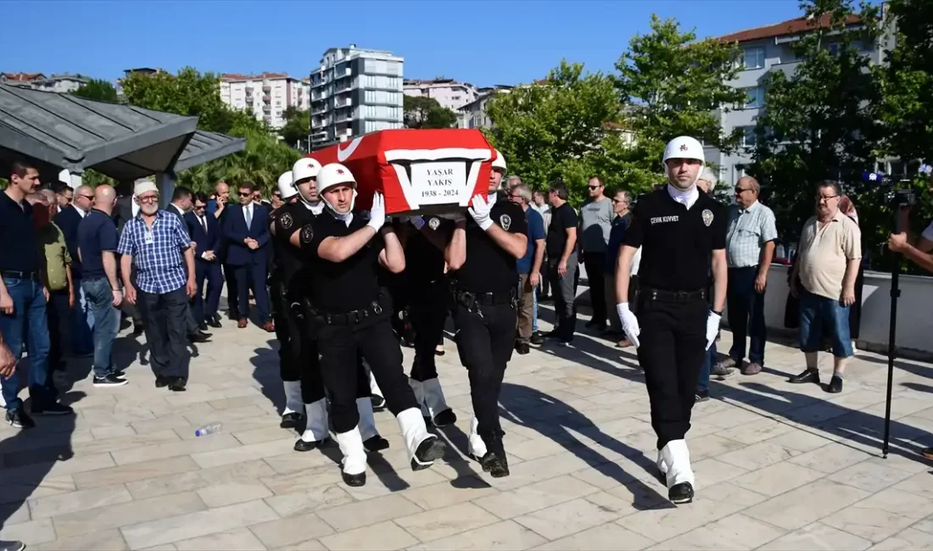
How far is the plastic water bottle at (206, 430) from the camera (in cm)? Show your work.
Opposite edges: (194, 433), (221, 425)
Actual size ≈ 23.2 cm
Size in the image = √((221 − 194)² + (433 − 425)²) = 28 px
Focal length ≈ 820 px
Depth = focal length × actual size / size in the image = 820 × 23.2 / 28 = 679.4 cm
